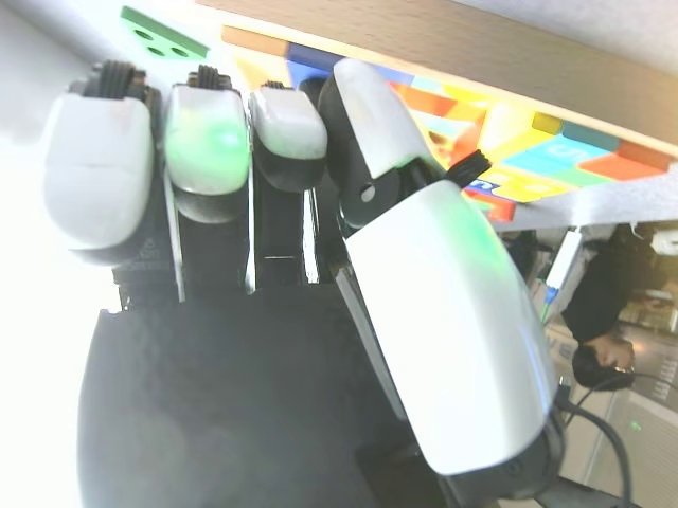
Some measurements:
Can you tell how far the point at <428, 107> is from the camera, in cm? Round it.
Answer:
Roughly 23 cm
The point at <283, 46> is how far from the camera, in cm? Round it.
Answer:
Roughly 15 cm
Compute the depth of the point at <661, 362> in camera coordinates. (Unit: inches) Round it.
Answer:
Roughly 62 in
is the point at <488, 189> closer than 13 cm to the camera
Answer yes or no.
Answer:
No
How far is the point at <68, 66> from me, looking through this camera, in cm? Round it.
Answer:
Roughly 29 cm
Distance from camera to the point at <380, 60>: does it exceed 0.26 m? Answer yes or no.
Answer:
No
